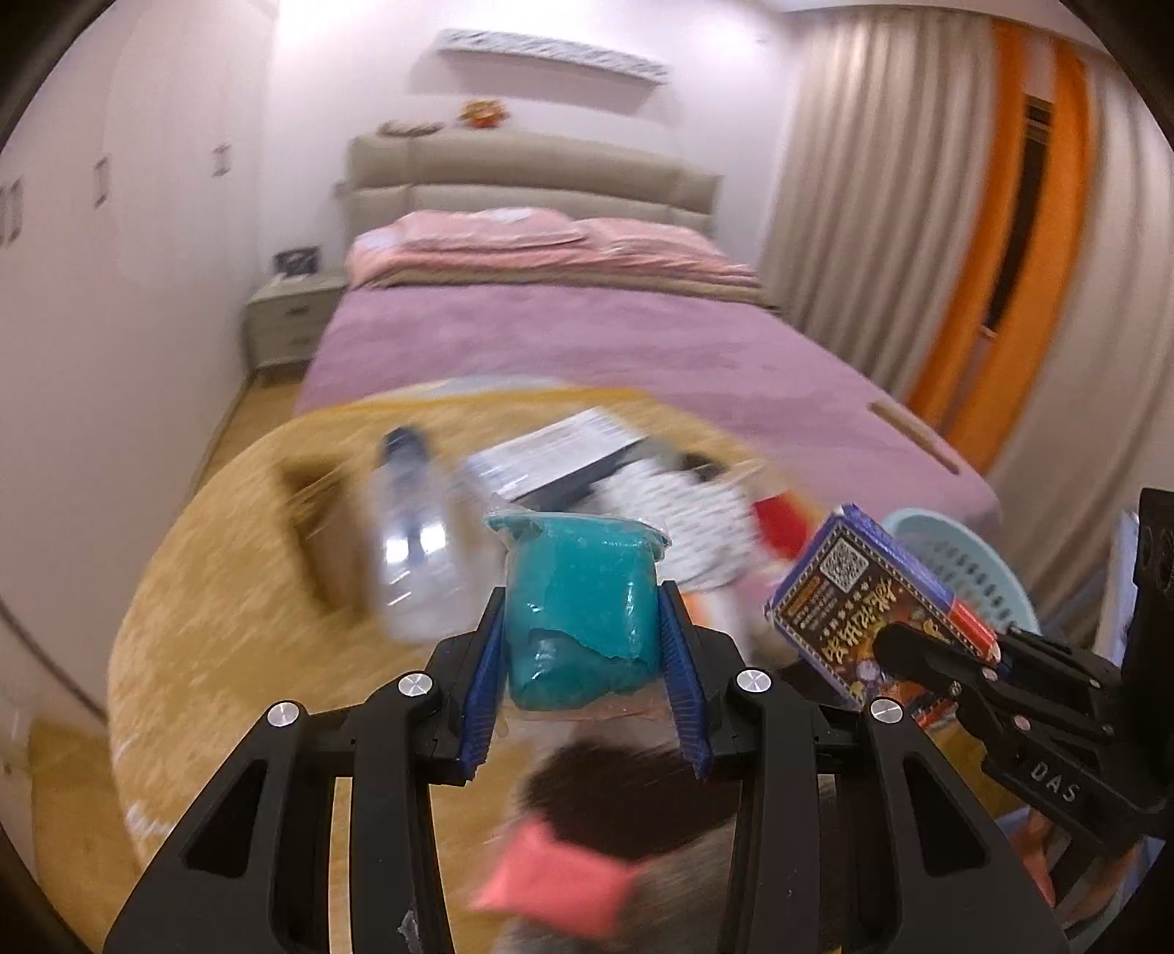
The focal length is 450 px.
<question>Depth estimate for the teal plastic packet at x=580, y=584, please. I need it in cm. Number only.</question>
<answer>10.7</answer>
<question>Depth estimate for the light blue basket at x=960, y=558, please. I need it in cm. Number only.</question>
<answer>43.4</answer>
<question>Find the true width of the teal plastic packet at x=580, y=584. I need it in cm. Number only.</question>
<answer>3.8</answer>
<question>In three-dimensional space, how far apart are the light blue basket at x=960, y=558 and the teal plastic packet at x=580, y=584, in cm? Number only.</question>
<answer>58.7</answer>
